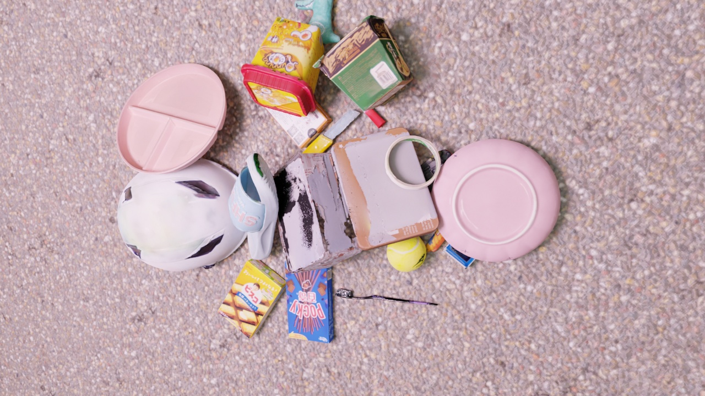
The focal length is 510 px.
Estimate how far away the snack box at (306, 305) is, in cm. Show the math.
Edge pixels: (310, 270), (311, 340)
Real size: about 13.2 cm
Size in the image = sqrt((311 - 310)^2 + (340 - 270)^2) = 70 px
Distance = focal length * real size / size in the image = 510 * 13.2 / 70 = 96.2 cm
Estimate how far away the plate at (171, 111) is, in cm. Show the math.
Edge pixels: (119, 117), (225, 117)
Real size: about 19.4 cm
Size in the image = 225 - 119 = 106 px
Distance = focal length * real size / size in the image = 510 * 19.4 / 106 = 93.3 cm
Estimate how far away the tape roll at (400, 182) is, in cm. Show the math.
Edge pixels: (384, 162), (441, 162)
Real size: about 8.8 cm
Size in the image = 441 - 384 = 57 px
Distance = focal length * real size / size in the image = 510 * 8.8 / 57 = 78.7 cm
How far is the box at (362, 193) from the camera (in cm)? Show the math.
Edge pixels: (278, 220), (425, 178)
Real size: about 24.5 cm
Size in the image = sqrt((425 - 278)^2 + (220 - 178)^2) = 153 px
Distance = focal length * real size / size in the image = 510 * 24.5 / 153 = 81.7 cm
